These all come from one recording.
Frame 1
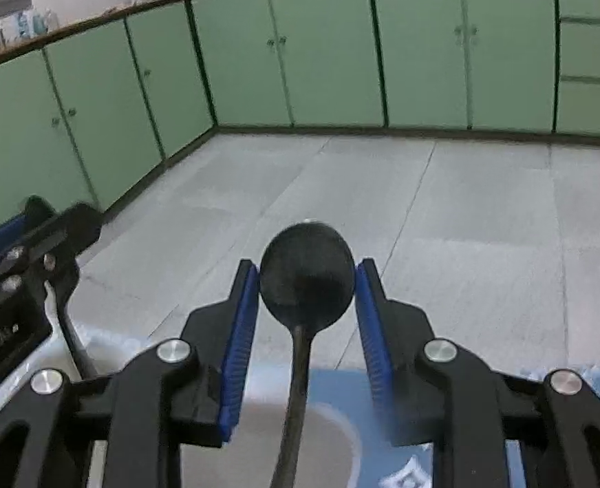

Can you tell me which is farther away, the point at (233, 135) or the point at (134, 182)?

The point at (233, 135) is further.

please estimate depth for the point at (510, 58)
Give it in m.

Close to 1.34 m.

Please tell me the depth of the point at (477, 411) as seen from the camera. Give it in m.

Roughly 0.07 m from the viewpoint.

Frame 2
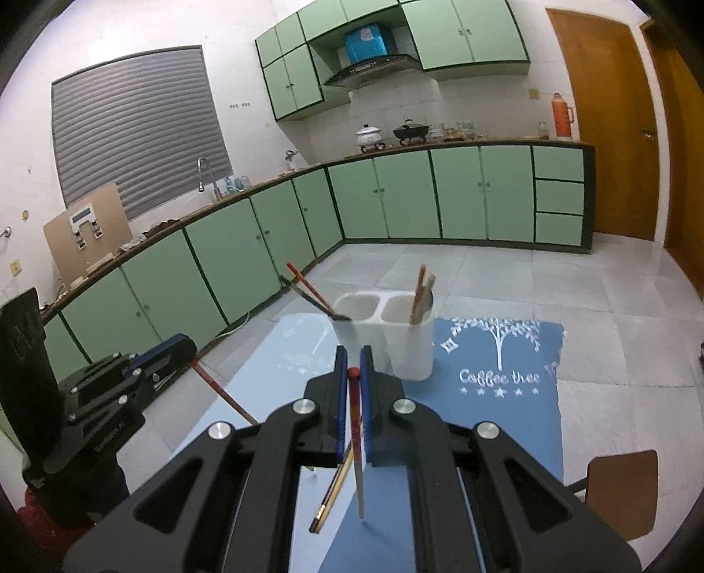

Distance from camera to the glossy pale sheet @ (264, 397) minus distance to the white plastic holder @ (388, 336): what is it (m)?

Roughly 0.07 m.

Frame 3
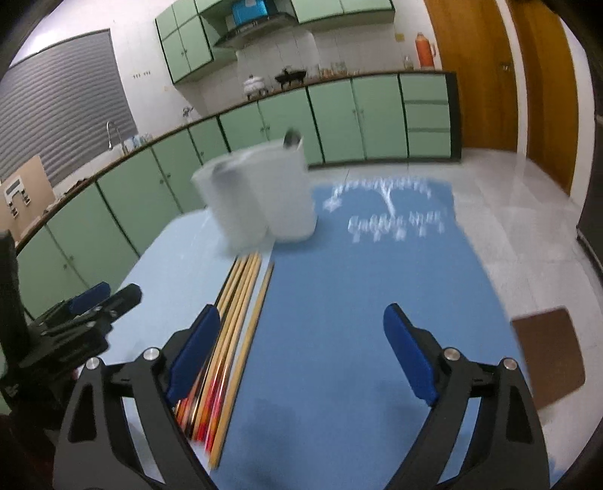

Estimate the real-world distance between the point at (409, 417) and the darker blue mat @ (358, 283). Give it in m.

Just about 0.14 m.

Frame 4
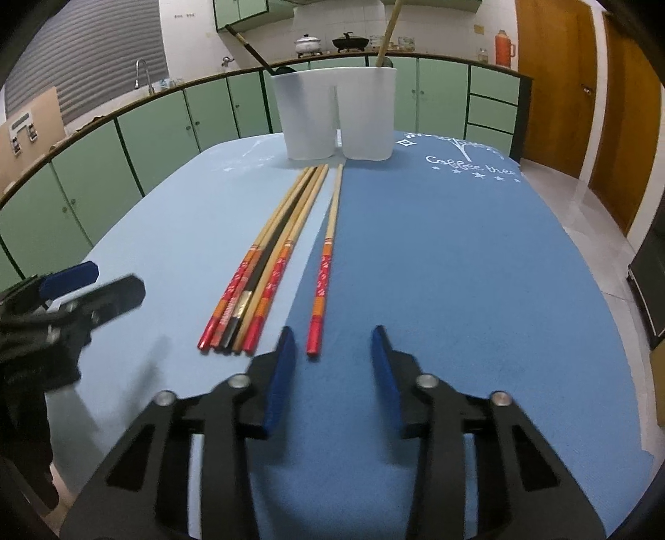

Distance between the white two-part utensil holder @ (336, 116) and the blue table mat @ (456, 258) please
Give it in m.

About 0.23 m apart.

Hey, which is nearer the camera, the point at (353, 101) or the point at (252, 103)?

The point at (353, 101) is the nearer one.

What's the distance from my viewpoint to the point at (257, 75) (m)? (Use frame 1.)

Approximately 1.87 m.

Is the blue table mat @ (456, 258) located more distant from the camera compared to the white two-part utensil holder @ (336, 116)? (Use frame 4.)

No

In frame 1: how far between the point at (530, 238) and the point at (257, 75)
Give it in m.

Around 1.41 m.

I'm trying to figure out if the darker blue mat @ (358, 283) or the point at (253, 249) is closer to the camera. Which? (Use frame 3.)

the darker blue mat @ (358, 283)

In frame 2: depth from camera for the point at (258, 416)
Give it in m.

Around 0.40 m.

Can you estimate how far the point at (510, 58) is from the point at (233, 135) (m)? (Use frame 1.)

Best guess: 1.39 m.

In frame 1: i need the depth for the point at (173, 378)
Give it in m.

Roughly 0.08 m.

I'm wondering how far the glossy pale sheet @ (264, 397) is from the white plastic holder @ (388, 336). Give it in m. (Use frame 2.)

Roughly 0.25 m.

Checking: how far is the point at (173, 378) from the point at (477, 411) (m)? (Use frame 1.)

I'd say 0.06 m.

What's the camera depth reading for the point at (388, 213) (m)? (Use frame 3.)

That's 0.31 m.

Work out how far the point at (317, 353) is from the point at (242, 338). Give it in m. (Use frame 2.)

Straight line: 1.21 m.

